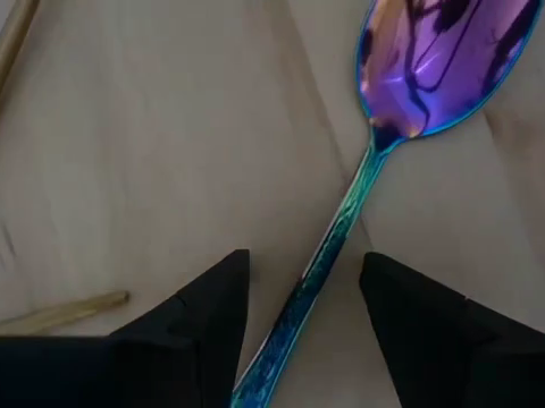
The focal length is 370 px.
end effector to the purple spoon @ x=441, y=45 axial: 1.5 centimetres
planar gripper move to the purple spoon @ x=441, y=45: 3.5 centimetres right and 6.3 centimetres up
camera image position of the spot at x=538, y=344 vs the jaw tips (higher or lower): lower
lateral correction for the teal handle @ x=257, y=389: 1.7 centimetres left
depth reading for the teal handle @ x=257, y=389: 10.5 centimetres
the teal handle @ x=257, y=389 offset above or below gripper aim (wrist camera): 3.0 centimetres down
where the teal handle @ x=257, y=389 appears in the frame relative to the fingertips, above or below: below
